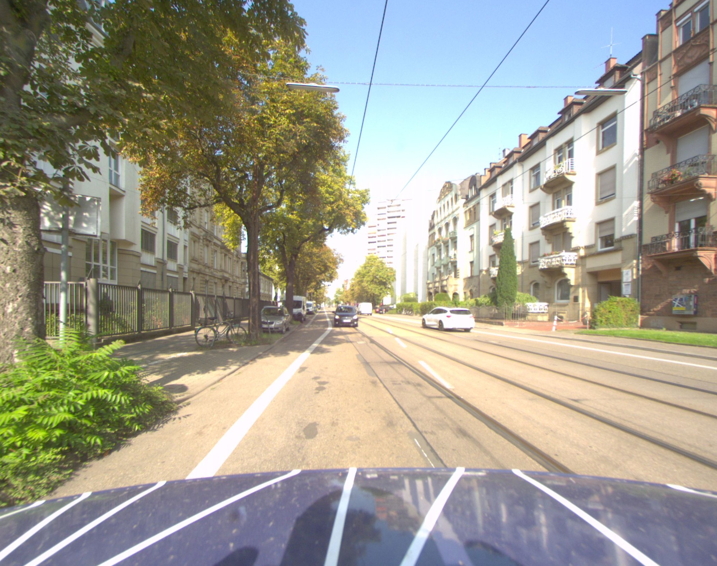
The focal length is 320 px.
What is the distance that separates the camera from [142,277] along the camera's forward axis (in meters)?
22.3

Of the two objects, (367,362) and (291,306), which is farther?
(291,306)

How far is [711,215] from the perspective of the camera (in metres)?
16.4

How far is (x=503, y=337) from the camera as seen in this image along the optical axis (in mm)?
16573

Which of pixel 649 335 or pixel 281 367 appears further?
pixel 649 335

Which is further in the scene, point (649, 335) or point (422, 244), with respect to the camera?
point (422, 244)

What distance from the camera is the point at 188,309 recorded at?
16321 mm

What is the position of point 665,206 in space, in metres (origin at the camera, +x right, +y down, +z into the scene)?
(17.03, -4.18, 18.46)

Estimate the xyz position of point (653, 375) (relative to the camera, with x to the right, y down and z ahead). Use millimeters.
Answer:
(6979, 2211, 7514)

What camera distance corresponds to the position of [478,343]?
1342 cm

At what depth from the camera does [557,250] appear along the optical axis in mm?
26623

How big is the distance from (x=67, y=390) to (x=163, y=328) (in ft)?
39.3

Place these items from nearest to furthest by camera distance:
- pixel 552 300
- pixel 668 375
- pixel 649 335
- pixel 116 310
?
pixel 668 375, pixel 116 310, pixel 649 335, pixel 552 300

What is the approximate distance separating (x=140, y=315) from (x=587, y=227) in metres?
28.2

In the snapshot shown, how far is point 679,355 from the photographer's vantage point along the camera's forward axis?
1080 centimetres

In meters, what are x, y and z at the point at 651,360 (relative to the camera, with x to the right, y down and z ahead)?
(9.11, 2.44, 9.92)

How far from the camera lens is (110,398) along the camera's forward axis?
11.6ft

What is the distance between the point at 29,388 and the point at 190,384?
12.1 ft

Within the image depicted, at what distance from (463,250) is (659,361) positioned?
118ft

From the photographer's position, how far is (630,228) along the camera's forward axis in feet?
66.8

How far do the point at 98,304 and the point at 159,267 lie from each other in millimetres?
16742

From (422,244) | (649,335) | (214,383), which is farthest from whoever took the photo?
(422,244)

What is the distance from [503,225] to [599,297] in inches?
539
